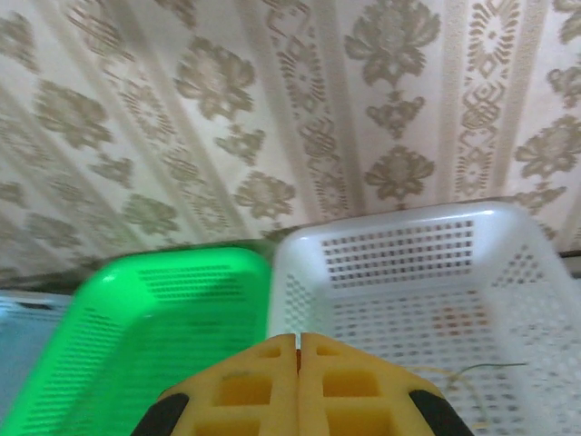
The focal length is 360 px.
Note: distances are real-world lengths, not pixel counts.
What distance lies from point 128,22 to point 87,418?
42.6 cm

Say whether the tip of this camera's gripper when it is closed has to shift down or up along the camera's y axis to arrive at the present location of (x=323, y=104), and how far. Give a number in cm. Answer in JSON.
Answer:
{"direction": "up", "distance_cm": 13.2}

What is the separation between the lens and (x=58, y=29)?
262 millimetres

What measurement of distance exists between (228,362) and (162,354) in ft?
1.451

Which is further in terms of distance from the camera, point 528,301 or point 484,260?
point 484,260

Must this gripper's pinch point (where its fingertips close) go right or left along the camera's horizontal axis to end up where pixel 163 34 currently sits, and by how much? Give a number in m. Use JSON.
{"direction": "left", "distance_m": 0.097}

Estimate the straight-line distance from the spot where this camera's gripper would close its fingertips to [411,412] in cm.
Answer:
4.0

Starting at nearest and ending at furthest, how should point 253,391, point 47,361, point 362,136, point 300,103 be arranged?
point 253,391
point 300,103
point 362,136
point 47,361

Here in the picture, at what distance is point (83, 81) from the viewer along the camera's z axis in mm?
292

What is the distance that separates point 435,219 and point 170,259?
1.042ft

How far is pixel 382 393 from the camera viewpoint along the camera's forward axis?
6.4 centimetres

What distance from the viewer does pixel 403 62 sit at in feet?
0.890

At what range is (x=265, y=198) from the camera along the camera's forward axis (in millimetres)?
386

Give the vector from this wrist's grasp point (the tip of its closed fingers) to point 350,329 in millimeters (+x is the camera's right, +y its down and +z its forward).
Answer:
(67, 96, 325)

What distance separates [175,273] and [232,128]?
22.5 centimetres

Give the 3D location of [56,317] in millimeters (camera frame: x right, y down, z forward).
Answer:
(-344, 145, 510)

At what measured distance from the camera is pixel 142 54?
0.274m

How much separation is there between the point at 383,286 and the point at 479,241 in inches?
4.80

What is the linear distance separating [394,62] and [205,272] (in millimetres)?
318

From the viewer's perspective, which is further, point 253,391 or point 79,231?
point 79,231

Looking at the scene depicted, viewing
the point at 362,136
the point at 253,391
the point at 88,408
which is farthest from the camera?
the point at 88,408

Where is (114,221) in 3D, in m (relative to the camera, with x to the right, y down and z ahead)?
(-0.214, 0.004, 0.424)

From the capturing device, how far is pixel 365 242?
40.2 centimetres

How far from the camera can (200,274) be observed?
450 mm

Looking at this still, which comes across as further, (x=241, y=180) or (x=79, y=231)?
(x=79, y=231)

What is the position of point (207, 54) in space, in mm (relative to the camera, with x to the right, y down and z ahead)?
(-66, -126, 272)

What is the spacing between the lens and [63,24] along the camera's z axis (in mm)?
259
